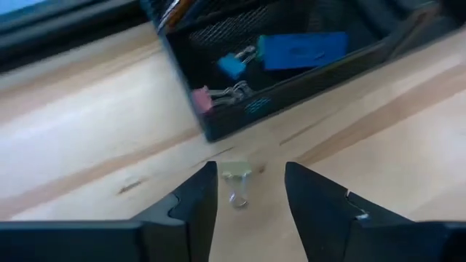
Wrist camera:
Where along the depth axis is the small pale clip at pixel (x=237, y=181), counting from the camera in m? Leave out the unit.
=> 0.131
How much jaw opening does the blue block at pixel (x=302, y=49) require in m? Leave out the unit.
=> 0.020
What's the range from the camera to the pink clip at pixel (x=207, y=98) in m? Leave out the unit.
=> 0.143
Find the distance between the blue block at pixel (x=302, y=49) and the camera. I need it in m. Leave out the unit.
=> 0.144
